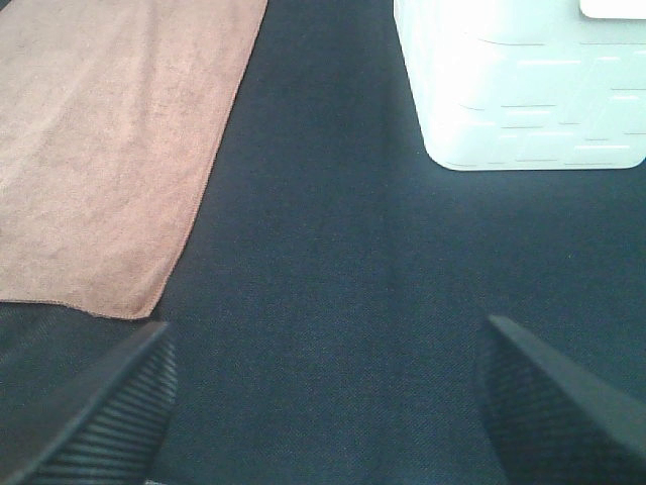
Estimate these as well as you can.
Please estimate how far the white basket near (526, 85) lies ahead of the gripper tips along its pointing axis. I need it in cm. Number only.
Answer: 29.3
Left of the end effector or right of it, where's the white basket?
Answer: right
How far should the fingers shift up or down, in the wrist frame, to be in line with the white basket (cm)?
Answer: up 3.4
